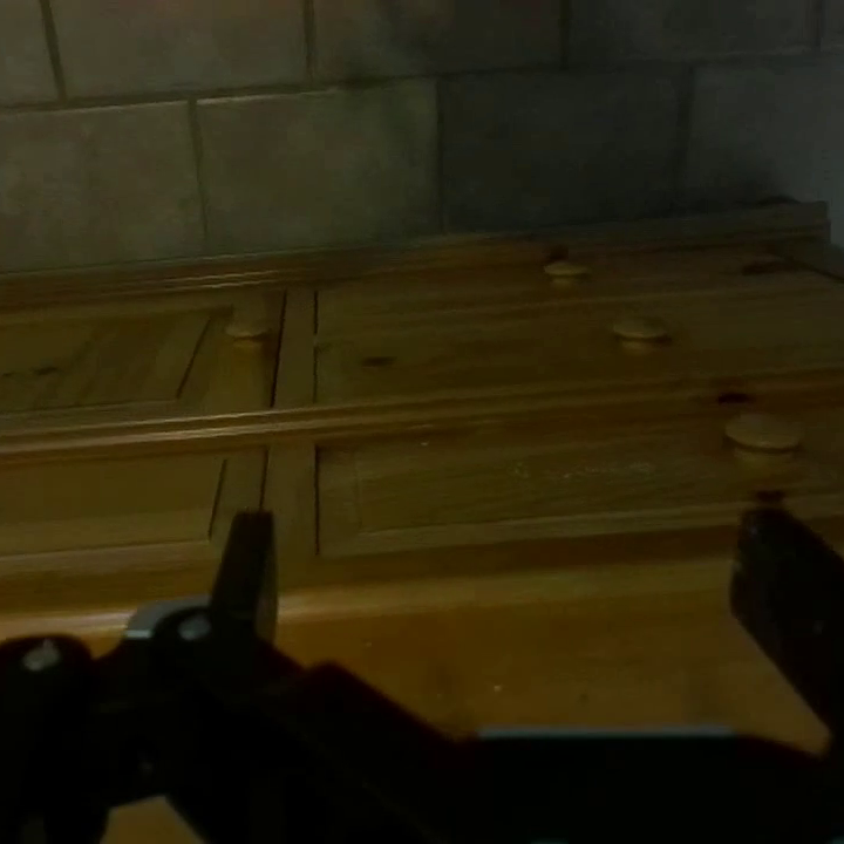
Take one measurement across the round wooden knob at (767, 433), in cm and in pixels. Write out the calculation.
Actual span ≈ 4.3 cm
Opposite edges: (726, 433), (802, 433)
Apparent span = 802 − 726 = 76 px
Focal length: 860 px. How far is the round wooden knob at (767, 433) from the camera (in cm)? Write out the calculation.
Distance = focal length × actual span ÷ apparent span = 860 × 4.3 ÷ 76 = 48.7 cm
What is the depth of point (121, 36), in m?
1.02
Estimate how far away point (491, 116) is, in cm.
107.4
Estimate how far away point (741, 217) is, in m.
1.07
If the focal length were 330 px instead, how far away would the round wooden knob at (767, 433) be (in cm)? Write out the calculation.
Distance = focal length × actual span ÷ apparent span = 330 × 4.3 ÷ 76 = 18.7 cm
